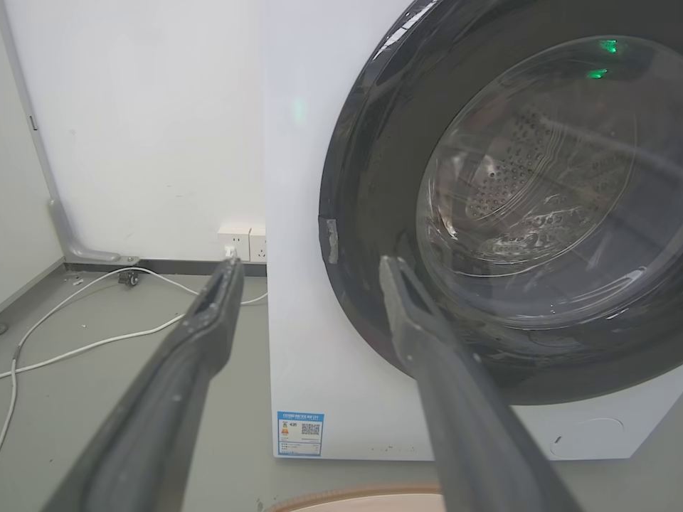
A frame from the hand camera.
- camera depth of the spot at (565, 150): 390mm
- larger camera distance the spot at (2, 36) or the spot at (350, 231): the spot at (2, 36)
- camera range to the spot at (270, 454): 616mm
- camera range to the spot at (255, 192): 982mm
